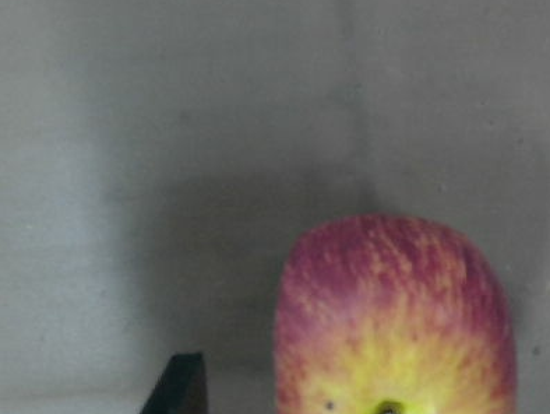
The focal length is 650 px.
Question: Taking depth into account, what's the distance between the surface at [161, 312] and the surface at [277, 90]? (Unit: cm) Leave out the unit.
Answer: 7.8

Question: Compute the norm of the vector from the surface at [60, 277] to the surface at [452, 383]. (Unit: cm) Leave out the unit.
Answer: 12.9

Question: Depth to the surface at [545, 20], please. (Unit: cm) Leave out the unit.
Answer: 16.3

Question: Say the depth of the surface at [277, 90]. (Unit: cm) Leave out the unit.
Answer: 18.1

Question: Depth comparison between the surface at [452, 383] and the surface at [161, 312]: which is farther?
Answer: surface at [161, 312]

